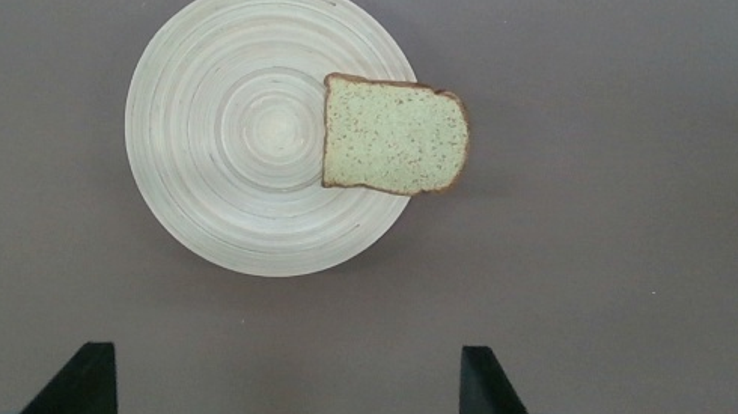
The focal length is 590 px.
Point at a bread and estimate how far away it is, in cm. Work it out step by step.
Location: (393, 136)
Edges: (325, 129), (469, 145)
Apparent size = sqrt((469 - 325)^2 + (145 - 129)^2) = 145 px
True size ≈ 14.1 cm
Distance from the camera = focal length * true size / apparent size = 590 * 14.1 / 145 = 57.4 cm
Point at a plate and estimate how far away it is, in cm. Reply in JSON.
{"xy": [228, 182], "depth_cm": 61.4}
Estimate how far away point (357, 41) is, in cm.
56.9
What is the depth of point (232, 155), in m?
0.612
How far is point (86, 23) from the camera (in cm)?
59.9
